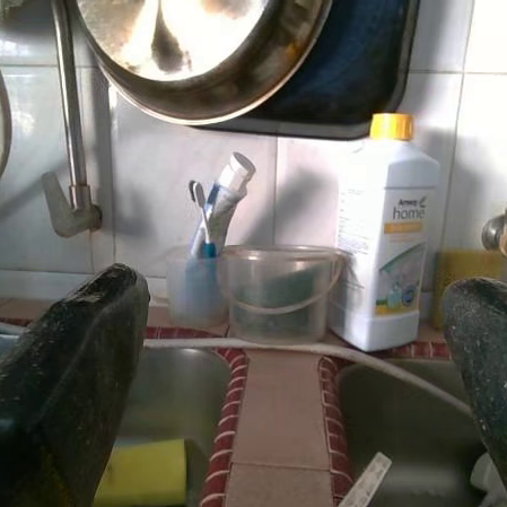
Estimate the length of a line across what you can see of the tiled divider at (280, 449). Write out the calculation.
True size ≈ 6.3 cm
Opposite edges: (233, 445), (328, 454)
Size in pixels = sqrt((328 - 233)^2 + (454 - 445)^2) = 95 px
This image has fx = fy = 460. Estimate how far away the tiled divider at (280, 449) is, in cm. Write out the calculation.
Distance = focal length * true size / size in pixels = 460 * 6.3 / 95 = 30.5 cm
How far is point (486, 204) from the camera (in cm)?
49.5
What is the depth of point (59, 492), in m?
0.061
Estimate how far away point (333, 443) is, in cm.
31.0
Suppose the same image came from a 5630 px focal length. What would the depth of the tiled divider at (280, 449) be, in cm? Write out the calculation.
Distance = focal length * true size / size in pixels = 5630 * 6.3 / 95 = 373.4 cm
